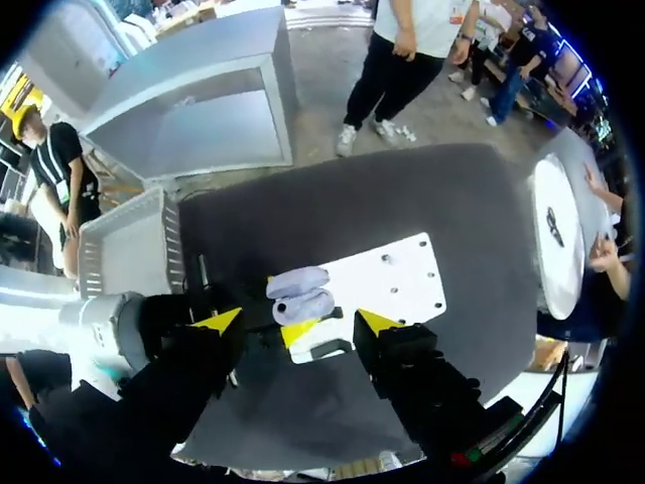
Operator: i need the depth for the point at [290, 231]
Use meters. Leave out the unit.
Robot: 0.37
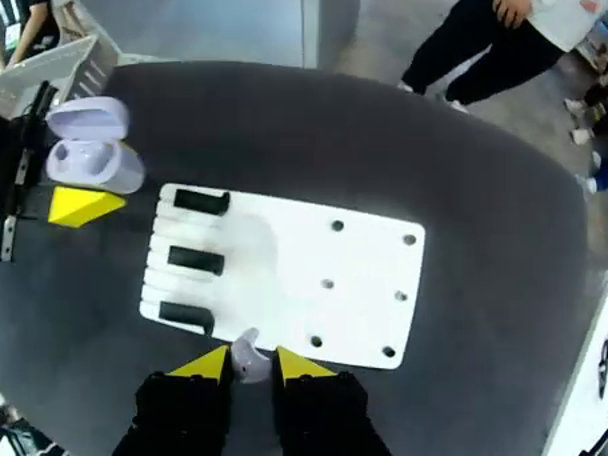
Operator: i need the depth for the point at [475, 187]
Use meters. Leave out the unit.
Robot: 0.30
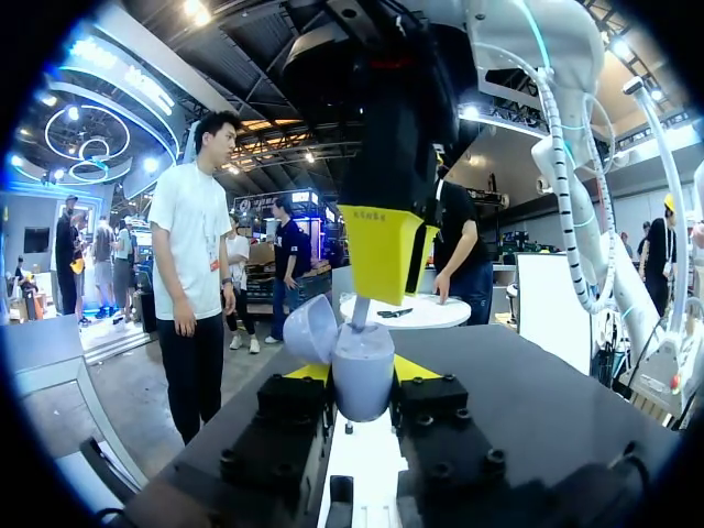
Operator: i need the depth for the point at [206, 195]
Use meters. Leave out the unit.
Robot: 0.68
